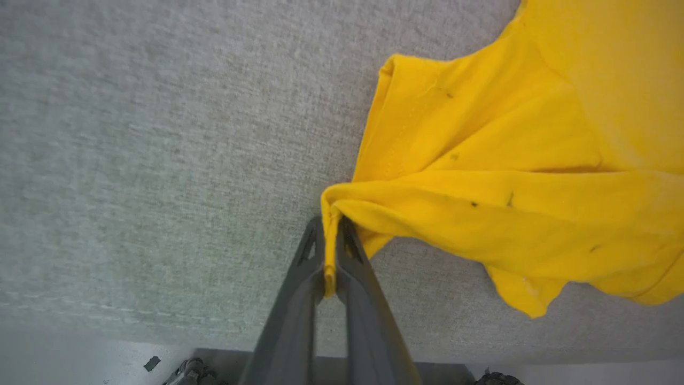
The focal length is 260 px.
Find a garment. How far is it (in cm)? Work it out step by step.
Pixel: (521, 159)
Edges: (502, 32), (502, 297)
Span in pixels = 297 - 32 = 265 px
True span: about 11.6 cm
Depth = focal length * true span / span in pixels = 260 * 11.6 / 265 = 11.4 cm
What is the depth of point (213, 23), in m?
0.085
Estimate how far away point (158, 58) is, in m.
0.082
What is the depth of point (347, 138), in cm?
9.8
